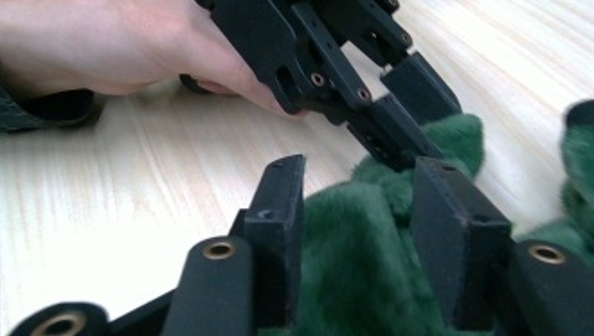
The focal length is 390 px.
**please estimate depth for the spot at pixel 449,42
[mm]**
around 249 mm

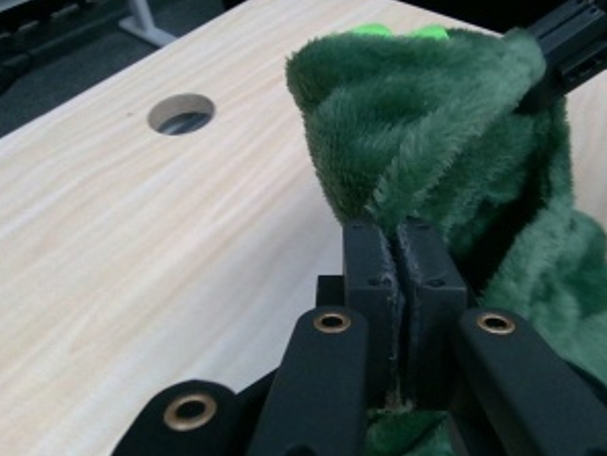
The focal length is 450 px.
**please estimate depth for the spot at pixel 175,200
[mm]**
around 294 mm

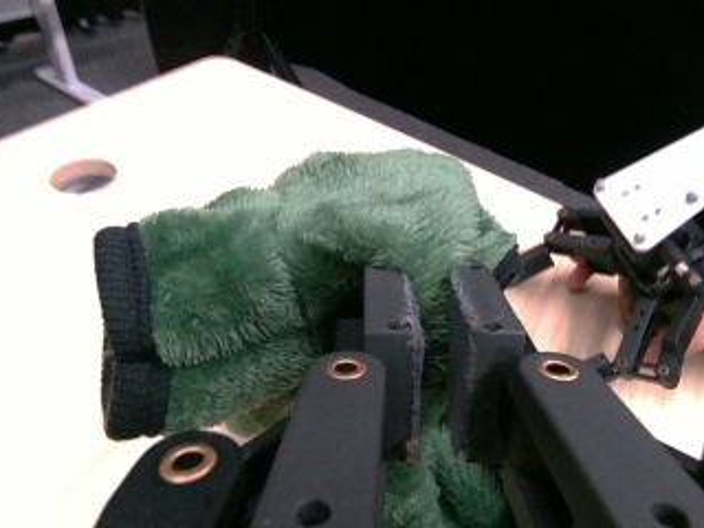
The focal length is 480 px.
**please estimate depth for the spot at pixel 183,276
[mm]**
around 101 mm

